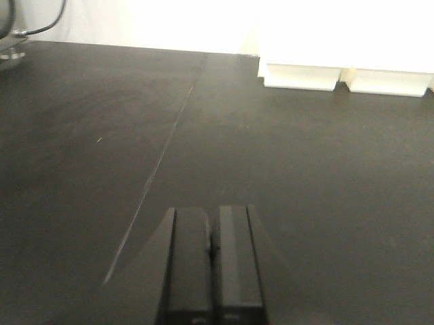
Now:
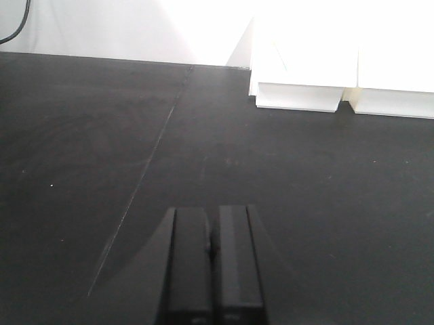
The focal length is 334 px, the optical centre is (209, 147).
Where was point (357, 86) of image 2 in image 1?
[352, 66]
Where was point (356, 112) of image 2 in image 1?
[351, 90]
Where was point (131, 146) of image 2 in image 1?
[159, 114]
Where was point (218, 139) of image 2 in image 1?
[231, 110]
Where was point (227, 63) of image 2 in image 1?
[238, 52]
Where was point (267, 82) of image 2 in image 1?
[274, 64]
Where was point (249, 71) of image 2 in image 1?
[258, 58]
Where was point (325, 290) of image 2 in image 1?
[316, 209]
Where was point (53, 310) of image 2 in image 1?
[112, 215]
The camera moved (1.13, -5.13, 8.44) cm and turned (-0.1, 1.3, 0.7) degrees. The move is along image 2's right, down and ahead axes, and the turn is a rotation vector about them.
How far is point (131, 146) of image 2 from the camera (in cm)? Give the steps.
Same point in image 1: (159, 114)
Lens distortion: small
With the camera's turn undone = (159, 114) rotated by (0.1, -1.3, -0.7) degrees = (151, 114)
Parallax in y = 114 − 146 = -32 px
Pixels from centre = 114 − 147 = -33 px
Depth = (focal length × move down − pixels from centre × move ahead) / parallax = (334 × (-5.13) − (-33) × 8.44) / (-32) = (-1713.42 − (-278.52)) / (-32) = -1434.9 / (-32) = 44.8 cm
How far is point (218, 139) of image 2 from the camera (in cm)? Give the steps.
Same point in image 1: (231, 110)
Lens distortion: small
With the camera's turn undone = (231, 110) rotated by (0.1, -1.3, -0.7) degrees = (223, 109)
Parallax in y = 109 − 139 = -30 px
Pixels from centre = 109 − 147 = -38 px
Depth = (focal length × move down − pixels from centre × move ahead) / parallax = (334 × (-5.13) − (-38) × 8.44) / (-30) = (-1713.42 − (-320.72)) / (-30) = -1392.7 / (-30) = 46.4 cm
